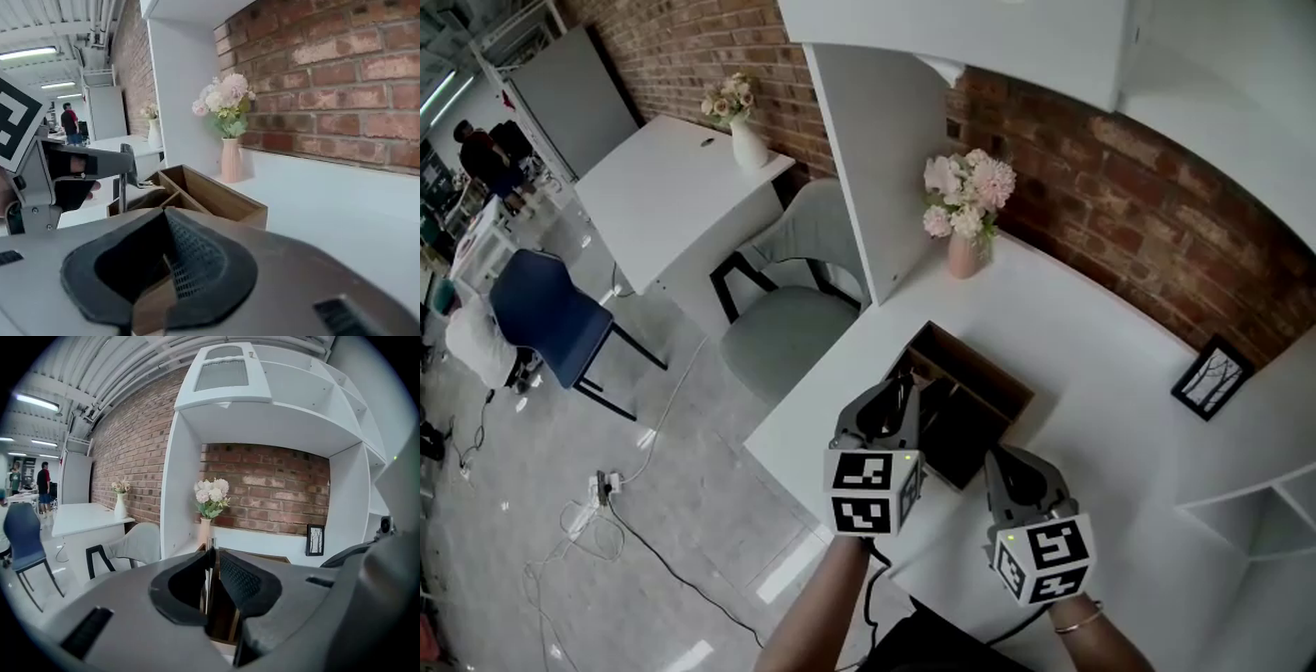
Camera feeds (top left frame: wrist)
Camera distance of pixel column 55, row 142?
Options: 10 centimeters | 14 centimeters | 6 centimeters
10 centimeters
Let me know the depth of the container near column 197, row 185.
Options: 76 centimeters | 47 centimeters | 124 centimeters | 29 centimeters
29 centimeters
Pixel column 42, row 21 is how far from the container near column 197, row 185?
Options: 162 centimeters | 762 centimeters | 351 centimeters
351 centimeters
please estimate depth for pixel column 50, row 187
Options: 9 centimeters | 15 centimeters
9 centimeters
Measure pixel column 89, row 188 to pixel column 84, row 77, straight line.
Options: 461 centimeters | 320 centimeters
320 centimeters
